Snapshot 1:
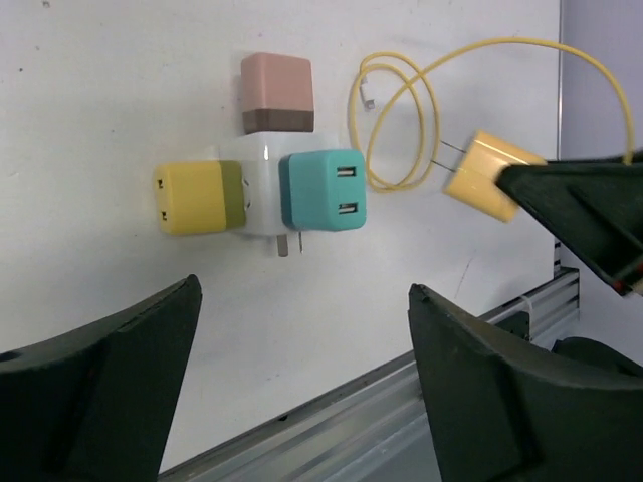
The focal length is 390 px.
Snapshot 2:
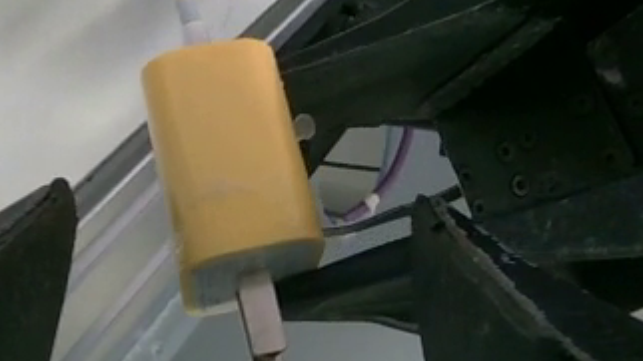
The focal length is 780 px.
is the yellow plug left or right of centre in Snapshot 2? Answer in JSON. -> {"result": "left"}
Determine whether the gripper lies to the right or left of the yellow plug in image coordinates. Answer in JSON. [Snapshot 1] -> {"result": "left"}
